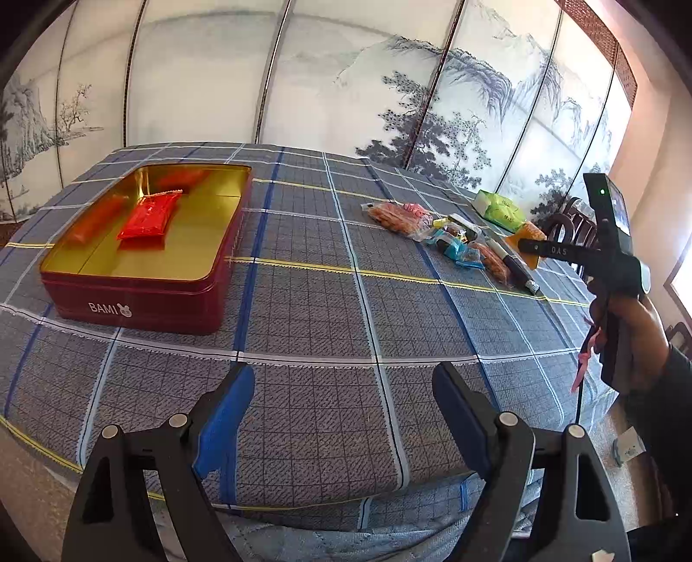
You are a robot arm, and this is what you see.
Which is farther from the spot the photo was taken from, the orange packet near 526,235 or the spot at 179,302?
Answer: The orange packet near 526,235 is further.
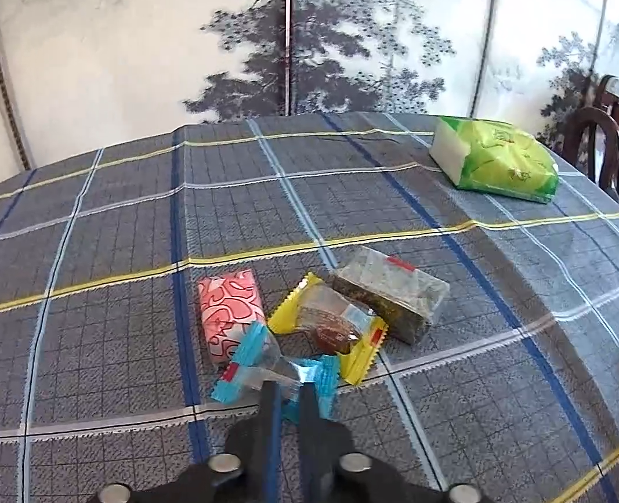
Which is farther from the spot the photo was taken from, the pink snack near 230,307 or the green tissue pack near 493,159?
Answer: The green tissue pack is further.
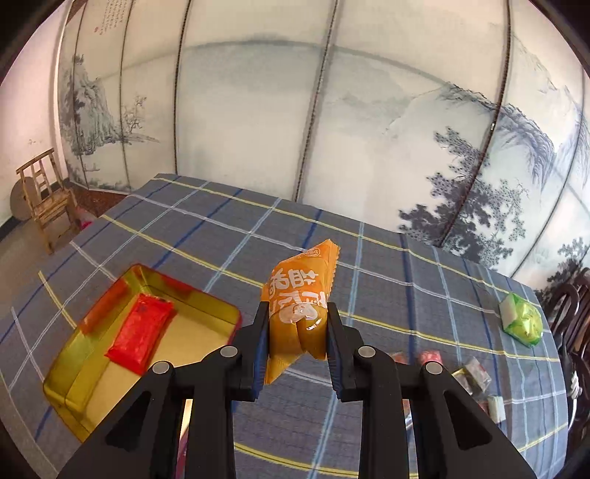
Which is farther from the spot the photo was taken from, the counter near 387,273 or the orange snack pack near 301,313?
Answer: The counter is further.
